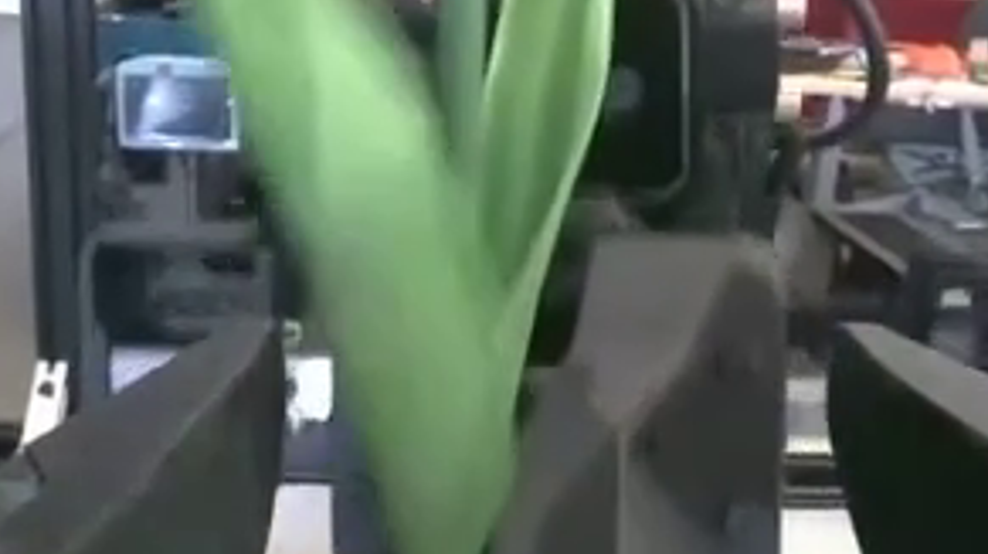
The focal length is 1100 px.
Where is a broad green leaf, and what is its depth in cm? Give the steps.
Pixel: (368, 192)
Opposite edges: (249, 129), (414, 66)
Size in pixels = √((414 − 249)² + (129 − 66)²) = 177 px
Physical size ≈ 1.6 cm
Distance from the camera = focal length × physical size ÷ size in pixels = 1100 × 1.6 ÷ 177 = 9.9 cm
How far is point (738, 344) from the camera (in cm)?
16.7
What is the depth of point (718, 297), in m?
0.168
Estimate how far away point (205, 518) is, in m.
0.082
